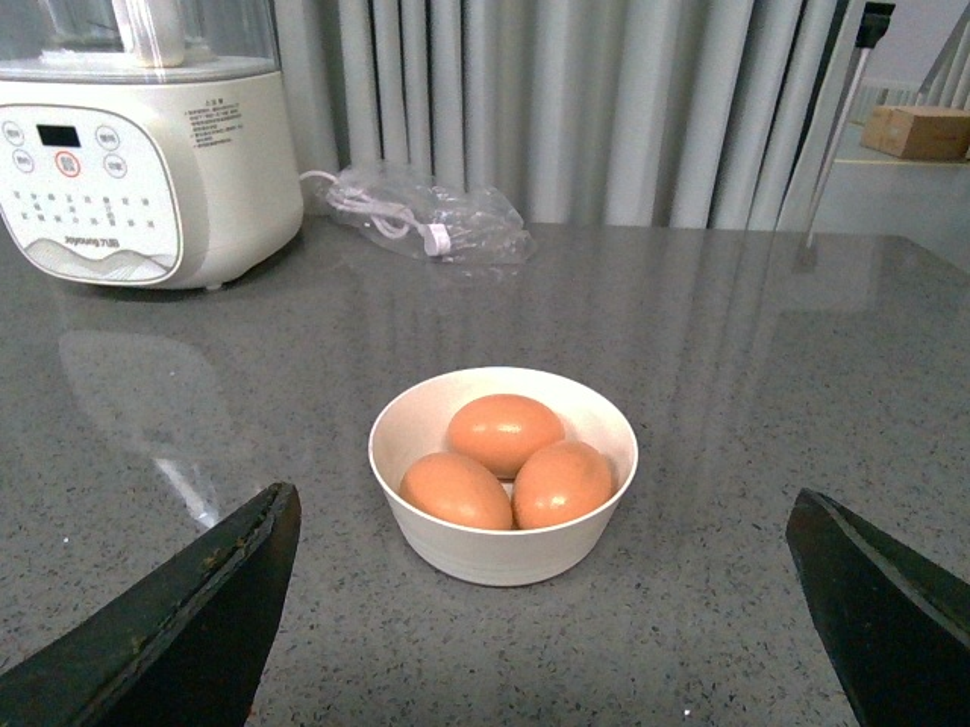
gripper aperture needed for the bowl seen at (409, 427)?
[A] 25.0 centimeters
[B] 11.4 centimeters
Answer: B
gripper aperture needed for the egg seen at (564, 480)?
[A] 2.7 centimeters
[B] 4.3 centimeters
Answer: B
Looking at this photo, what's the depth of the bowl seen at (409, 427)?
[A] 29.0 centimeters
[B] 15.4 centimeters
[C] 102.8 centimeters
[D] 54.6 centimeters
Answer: A
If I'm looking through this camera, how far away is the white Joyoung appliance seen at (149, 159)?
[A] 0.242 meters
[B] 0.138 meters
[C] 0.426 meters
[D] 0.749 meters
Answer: C
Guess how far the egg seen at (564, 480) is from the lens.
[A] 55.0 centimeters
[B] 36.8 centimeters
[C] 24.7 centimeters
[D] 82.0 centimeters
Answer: C
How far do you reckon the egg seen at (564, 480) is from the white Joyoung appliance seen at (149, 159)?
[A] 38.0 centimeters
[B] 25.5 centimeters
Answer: A
